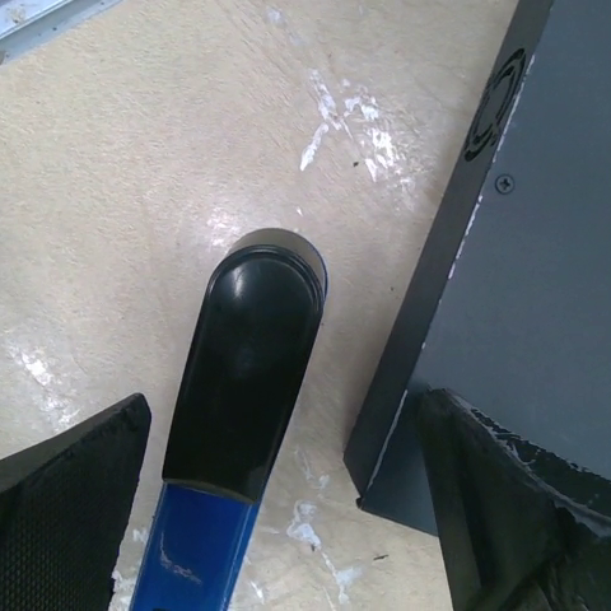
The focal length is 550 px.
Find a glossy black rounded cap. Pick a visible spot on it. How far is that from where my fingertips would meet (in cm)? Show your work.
Where the fingertips would meet: pixel (292, 403), depth ~ 14.8 cm
Glossy black rounded cap: pixel (262, 308), depth ~ 12.1 cm
Ahead = object depth - fingertip depth = 12.1 - 14.8 = -2.7 cm
Right of the fingertips ~ -0.5 cm
Down from the fingertips ~ -2.5 cm
Total distance = sqrt(ahead**2 + right**2 + down**2) = sqrt((-2.7)**2 + (-0.5)**2 + (-2.5)**2) = 3.7 cm
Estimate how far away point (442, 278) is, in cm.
15.7
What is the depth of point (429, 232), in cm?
19.7
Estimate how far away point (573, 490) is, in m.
0.083
